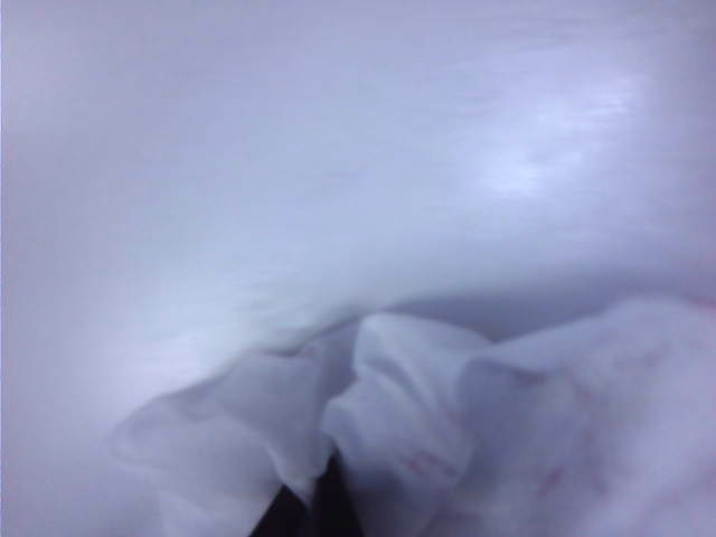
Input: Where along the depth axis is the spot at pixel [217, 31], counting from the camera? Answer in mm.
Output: 100 mm.
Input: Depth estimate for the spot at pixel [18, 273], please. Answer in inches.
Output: 4.5 in.
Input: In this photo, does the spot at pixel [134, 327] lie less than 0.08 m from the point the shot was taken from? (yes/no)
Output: No.
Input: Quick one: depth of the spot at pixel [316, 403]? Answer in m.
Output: 0.102 m.
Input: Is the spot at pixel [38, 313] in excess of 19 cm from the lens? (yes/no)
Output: No.
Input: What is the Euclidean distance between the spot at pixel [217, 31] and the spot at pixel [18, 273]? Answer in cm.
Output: 6.9 cm.
